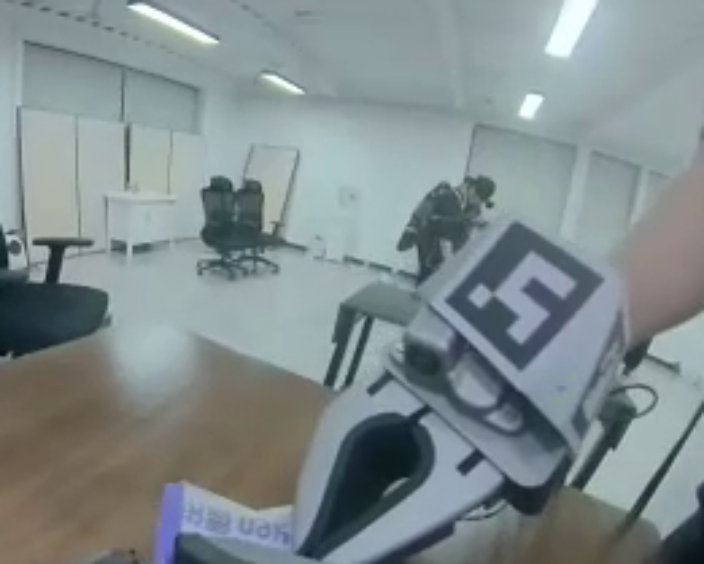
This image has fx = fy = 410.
Operator: the depth at the spot at (397,214)? In feet, please. Leave out the unit.
Robot: 21.2
Operator: the depth at the spot at (303,192)? In feet, please. Leave out the unit.
Robot: 21.8
Operator: the depth at the spot at (33,400)? In feet, please. Leave out the unit.
Robot: 0.8
Operator: the depth at the spot at (173,22)? In feet, please. Leave out the unit.
Robot: 9.8
Operator: the depth at the spot at (4,60)? In feet, please. Leave out the unit.
Robot: 8.9
